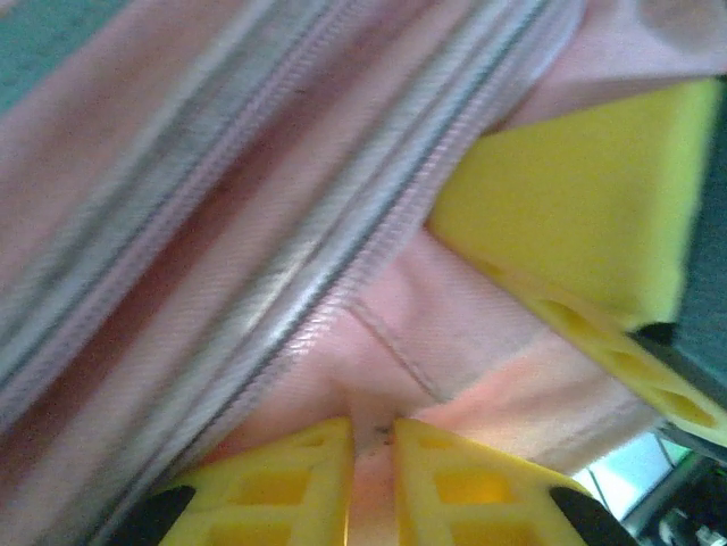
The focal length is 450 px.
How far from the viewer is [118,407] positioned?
6.8 cm

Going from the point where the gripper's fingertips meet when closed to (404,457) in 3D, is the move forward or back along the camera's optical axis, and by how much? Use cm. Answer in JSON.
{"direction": "back", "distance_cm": 2.1}

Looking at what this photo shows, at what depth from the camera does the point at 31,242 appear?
6.9 centimetres

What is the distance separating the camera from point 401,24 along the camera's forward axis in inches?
3.10

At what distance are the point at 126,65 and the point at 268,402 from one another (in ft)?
0.204

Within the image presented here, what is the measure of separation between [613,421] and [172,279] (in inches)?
3.34

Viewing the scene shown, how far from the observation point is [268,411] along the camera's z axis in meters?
0.078

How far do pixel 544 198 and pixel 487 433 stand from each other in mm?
47

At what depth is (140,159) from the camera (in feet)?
0.235

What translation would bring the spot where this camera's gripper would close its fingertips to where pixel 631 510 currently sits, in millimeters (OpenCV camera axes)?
(220, 158, 271)

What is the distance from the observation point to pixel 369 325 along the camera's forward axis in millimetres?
82

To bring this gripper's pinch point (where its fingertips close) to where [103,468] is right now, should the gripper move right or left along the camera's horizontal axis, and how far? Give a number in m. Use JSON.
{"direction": "left", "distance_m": 0.040}

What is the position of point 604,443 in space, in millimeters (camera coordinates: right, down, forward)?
(47, 32, 86)

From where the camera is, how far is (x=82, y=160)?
0.072 meters

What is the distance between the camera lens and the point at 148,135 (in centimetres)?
7.2

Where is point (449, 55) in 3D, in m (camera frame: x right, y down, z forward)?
(0.015, -0.038, 0.077)

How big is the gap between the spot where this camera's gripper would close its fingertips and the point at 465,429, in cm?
2.0

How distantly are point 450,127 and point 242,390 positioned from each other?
5.6cm

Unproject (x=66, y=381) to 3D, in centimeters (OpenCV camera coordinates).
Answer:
(-4.7, 1.7, 7.2)

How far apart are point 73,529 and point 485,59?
0.101 meters

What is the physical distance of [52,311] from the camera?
0.068 metres

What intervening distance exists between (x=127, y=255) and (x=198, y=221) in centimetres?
1.2
